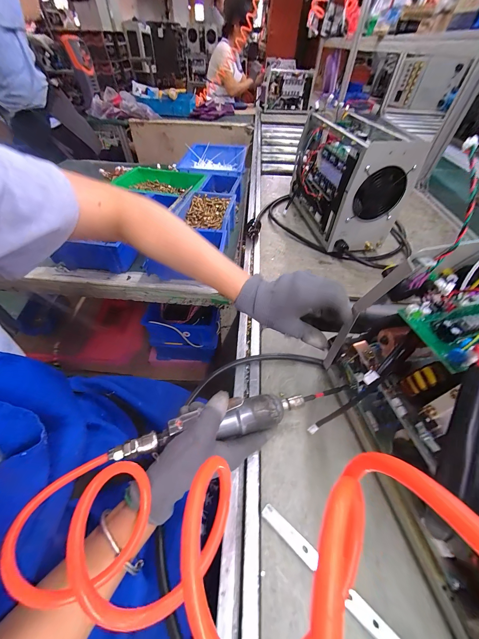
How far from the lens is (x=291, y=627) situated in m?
0.223

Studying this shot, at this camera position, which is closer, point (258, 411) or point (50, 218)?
point (50, 218)

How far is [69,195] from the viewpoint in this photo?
0.234 m

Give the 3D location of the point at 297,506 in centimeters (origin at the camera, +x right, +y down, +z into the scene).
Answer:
(6.9, 22.4, 28.4)

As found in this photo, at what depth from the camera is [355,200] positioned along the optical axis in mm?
526

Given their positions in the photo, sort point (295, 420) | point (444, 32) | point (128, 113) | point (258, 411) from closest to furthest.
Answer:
point (258, 411)
point (295, 420)
point (444, 32)
point (128, 113)

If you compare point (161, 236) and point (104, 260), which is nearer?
point (161, 236)

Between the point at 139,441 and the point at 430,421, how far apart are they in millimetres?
303

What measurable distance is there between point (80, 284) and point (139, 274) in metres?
0.116

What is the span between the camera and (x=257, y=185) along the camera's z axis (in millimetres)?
918

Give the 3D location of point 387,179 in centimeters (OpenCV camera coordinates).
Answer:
(31.0, -29.4, 49.7)

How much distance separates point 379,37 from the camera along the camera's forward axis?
4.380 feet

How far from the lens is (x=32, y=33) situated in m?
1.320

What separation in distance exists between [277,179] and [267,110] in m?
1.337

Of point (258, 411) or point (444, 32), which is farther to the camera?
point (444, 32)

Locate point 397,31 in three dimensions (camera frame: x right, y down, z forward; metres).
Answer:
(0.823, -1.498, 1.231)

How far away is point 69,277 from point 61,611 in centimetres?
48.2

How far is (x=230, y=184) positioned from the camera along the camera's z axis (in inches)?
29.00

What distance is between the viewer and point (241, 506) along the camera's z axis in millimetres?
293

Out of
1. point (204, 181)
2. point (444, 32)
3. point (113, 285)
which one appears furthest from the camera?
point (444, 32)

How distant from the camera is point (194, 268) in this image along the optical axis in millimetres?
330

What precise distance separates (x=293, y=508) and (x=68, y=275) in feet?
1.869

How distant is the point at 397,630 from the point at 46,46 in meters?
2.530
